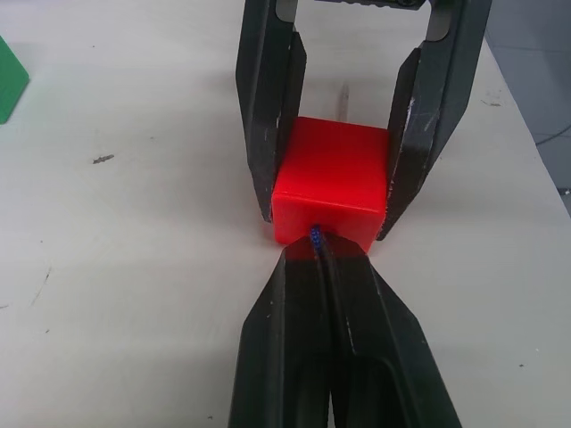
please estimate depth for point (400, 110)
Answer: It's about 9.4 cm away.
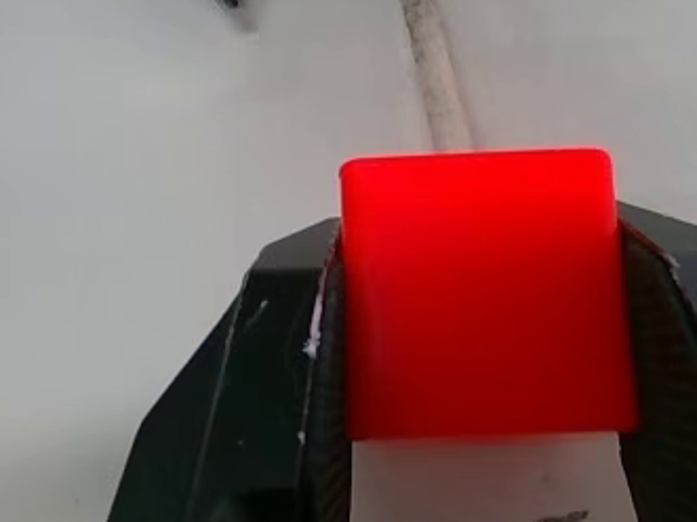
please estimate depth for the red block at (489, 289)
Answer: It's about 8.3 cm away.
